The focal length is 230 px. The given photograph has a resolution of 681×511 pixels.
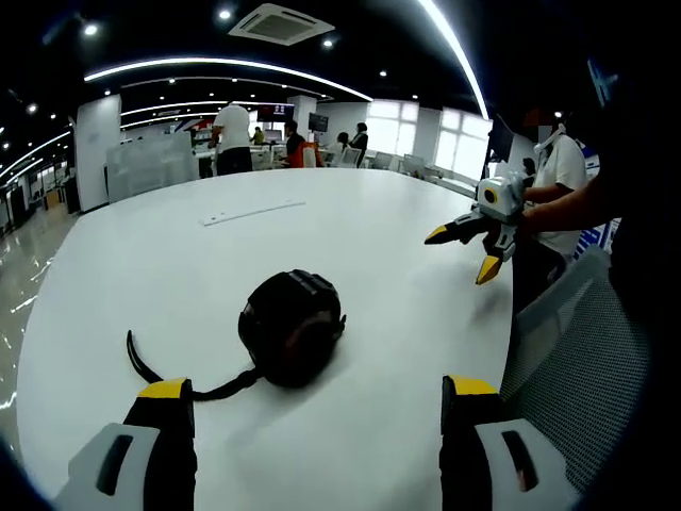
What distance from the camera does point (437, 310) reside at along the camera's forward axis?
28.5 cm

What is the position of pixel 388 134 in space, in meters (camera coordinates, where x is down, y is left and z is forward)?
(-4.117, -1.852, 5.759)

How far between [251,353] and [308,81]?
693.9 cm

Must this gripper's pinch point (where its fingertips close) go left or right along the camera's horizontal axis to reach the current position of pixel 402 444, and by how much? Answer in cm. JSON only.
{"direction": "right", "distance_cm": 5.8}

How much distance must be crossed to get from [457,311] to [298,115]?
7.440m

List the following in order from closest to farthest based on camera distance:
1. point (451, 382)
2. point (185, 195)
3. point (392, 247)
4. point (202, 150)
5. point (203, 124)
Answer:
point (451, 382), point (392, 247), point (185, 195), point (202, 150), point (203, 124)

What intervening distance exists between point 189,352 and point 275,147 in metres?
4.478

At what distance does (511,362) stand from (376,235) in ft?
1.188

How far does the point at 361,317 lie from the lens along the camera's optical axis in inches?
10.33

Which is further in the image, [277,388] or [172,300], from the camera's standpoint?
[172,300]

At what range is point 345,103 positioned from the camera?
6082mm

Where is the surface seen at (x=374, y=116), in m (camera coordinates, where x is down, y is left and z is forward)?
(-4.871, -1.465, 5.821)

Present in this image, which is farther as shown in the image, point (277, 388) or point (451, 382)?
point (277, 388)

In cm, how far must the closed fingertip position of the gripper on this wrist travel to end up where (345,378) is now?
8.7

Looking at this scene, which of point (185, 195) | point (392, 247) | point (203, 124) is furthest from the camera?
point (203, 124)

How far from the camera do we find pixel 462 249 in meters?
0.490

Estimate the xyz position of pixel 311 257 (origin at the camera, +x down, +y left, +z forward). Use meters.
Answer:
(-0.023, 0.027, 0.369)

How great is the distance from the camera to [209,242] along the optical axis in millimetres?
378

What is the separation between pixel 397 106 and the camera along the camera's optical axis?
17.105ft

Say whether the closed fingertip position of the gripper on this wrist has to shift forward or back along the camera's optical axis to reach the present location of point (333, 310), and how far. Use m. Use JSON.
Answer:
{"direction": "forward", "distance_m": 0.067}

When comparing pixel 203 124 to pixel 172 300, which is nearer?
pixel 172 300

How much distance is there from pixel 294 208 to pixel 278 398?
0.494 meters

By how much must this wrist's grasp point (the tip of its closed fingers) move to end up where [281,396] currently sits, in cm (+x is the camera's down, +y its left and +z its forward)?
(4.8, 4.3, 5.3)

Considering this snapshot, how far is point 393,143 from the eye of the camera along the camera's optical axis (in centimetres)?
577.8

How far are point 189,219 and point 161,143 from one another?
0.766m

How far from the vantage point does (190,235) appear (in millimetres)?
394

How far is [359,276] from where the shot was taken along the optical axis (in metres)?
0.336
